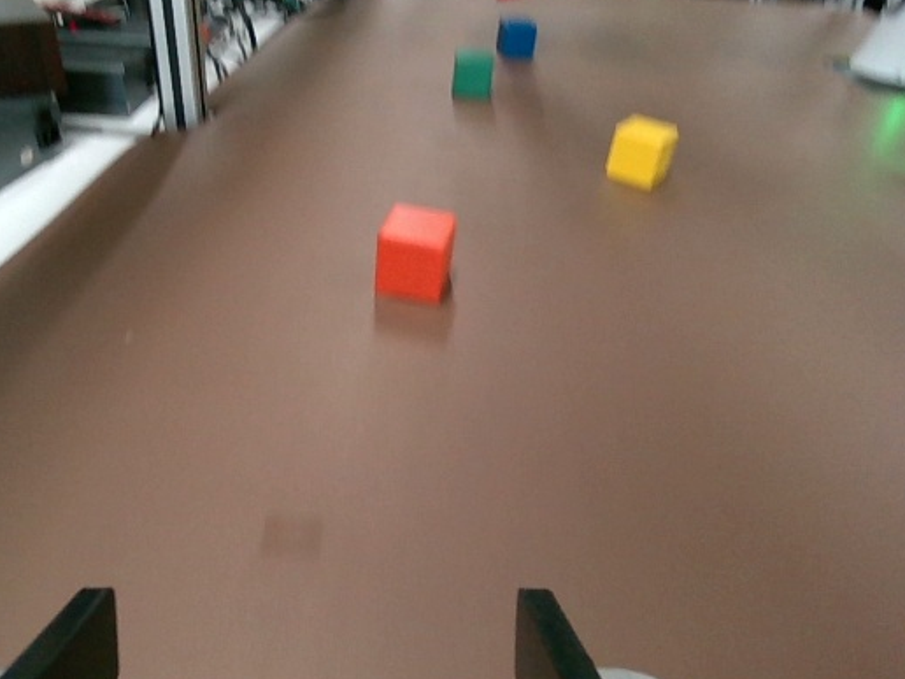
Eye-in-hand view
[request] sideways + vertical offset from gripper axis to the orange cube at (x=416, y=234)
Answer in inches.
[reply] right 1.9, up 4.4
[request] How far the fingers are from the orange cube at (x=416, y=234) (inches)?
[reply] 13.7
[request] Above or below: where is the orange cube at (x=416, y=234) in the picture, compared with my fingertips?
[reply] above
